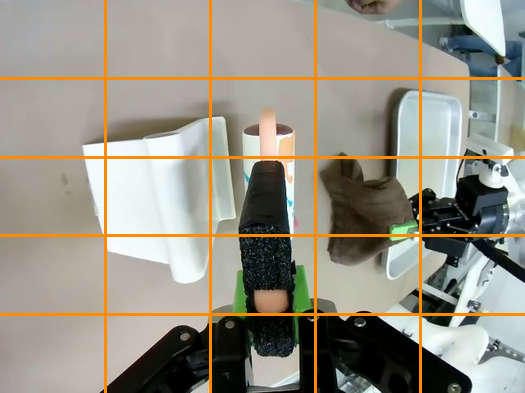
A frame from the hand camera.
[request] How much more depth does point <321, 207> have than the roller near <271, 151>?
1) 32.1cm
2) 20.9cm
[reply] 2) 20.9cm
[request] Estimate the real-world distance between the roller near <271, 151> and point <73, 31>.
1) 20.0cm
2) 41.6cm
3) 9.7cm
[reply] 1) 20.0cm
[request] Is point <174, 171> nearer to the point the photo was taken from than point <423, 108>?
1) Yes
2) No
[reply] 1) Yes
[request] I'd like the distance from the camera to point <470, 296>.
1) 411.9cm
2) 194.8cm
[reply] 2) 194.8cm
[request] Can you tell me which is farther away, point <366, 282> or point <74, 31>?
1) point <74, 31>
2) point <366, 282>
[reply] 2) point <366, 282>
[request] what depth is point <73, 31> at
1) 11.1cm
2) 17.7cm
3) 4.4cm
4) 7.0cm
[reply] 2) 17.7cm
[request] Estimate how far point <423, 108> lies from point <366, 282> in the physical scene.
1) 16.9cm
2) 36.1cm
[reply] 2) 36.1cm
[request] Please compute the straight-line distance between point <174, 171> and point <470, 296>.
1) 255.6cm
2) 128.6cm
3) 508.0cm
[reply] 1) 255.6cm
